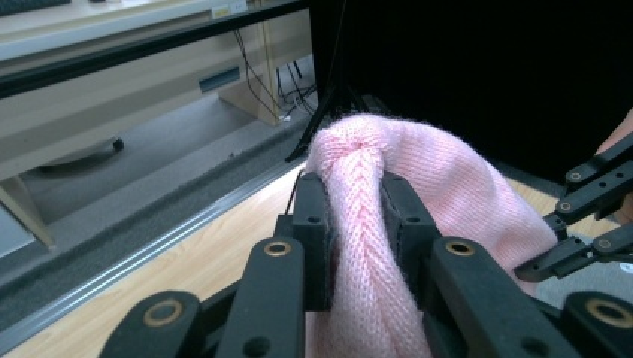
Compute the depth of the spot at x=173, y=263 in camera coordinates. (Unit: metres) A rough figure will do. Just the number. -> 0.48
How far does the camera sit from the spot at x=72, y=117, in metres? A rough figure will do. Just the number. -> 1.12
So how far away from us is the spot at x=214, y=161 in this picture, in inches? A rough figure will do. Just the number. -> 63
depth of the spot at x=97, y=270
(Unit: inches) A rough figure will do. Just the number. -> 45
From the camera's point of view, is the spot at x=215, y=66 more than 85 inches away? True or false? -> False.
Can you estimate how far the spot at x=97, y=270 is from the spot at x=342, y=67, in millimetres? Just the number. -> 1272
